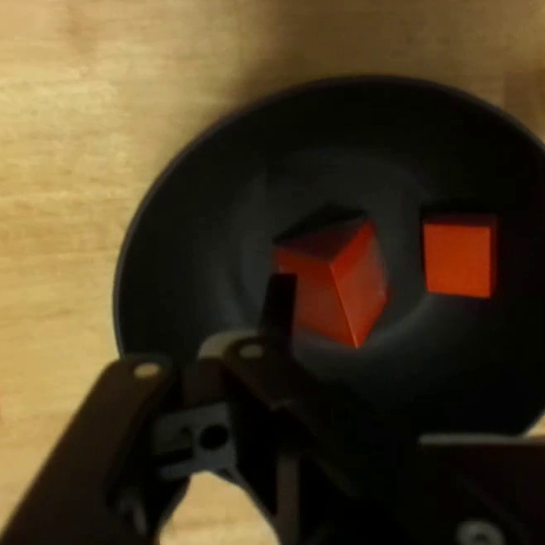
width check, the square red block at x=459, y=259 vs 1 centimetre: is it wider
Yes.
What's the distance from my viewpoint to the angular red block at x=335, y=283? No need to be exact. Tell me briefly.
I'd say 23 centimetres.
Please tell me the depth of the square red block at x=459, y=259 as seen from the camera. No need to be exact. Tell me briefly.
It's about 25 centimetres away.
